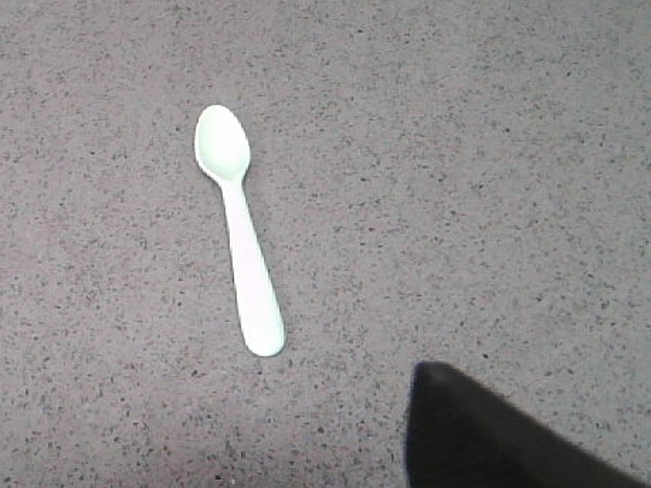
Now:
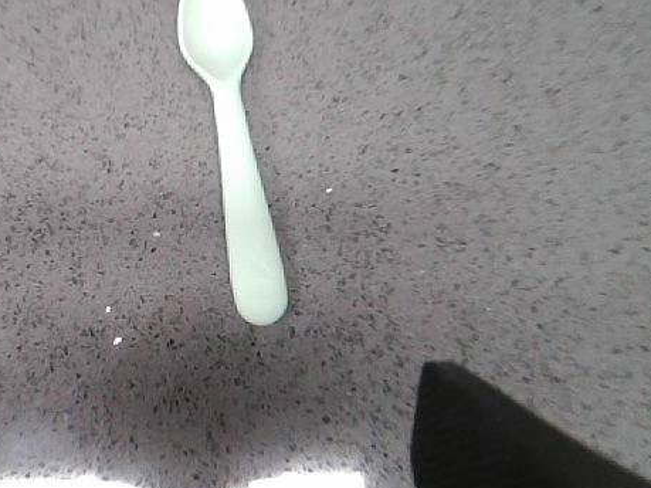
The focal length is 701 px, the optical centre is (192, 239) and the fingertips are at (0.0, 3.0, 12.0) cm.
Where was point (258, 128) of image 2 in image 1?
[257, 215]
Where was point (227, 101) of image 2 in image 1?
[233, 194]
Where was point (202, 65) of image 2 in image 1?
[213, 171]
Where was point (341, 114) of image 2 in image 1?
[319, 205]
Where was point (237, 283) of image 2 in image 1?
[245, 325]
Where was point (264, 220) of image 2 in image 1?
[265, 277]
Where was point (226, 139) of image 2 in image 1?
[233, 221]
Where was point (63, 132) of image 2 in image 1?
[110, 221]
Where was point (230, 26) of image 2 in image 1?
[233, 144]
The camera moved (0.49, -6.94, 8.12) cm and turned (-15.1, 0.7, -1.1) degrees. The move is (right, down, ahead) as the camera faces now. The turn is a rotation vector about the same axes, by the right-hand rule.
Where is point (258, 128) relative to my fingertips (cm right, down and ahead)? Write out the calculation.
In image 1: (257, 215)
Lens distortion: small
With the camera's turn undone = (257, 215) rotated by (15.1, -0.7, 1.1) degrees = (253, 25)
Parallax in y = 25 − 128 = -103 px
Pixels from centre = 25 − 239 = -214 px
Depth = (focal length × move down − pixels from centre × move ahead) / parallax = (701 × (-6.94) − (-214) × 8.12) / (-103) = (-4864.94 − (-1737.68)) / (-103) = -3127.26 / (-103) = 30.4 cm
Right of the camera = (x − centre x) × depth / focal length = (258 − 192) × 30.4 / 701 = 2.9 cm
Down from the camera = (y − centre y) × depth / focal length = (128 − 239) × 30.4 / 701 = -4.8 cm
Offset = (right, down, depth) − fingertips = (2.9, -4.8, 30.4) − (0.0, 3.0, 12.0) = (2.9, -7.8, 18.4) cm
Would closing now pinch that exact spot? no
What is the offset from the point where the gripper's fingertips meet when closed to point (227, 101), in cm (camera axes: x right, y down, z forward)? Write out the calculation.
In image 1: (233, 194)
Lens distortion: small
With the camera's turn undone = (233, 194) rotated by (15.1, -0.7, 1.1) degrees = (229, 2)
Parallax in y = 2 − 101 = -99 px
Pixels from centre = 2 − 239 = -237 px
Depth = (focal length × move down − pixels from centre × move ahead) / parallax = (701 × (-6.94) − (-237) × 8.12) / (-99) = (-4864.94 − (-1924.44)) / (-99) = -2940.5 / (-99) = 29.7 cm
Right of the camera = (x − centre x) × depth / focal length = (227 − 192) × 29.7 / 701 = 1.5 cm
Down from the camera = (y − centre y) × depth / focal length = (101 − 239) × 29.7 / 701 = -5.8 cm
Offset = (right, down, depth) − fingertips = (1.5, -5.8, 29.7) − (0.0, 3.0, 12.0) = (1.5, -8.8, 17.7) cm
Would closing now pinch that exact spot? no
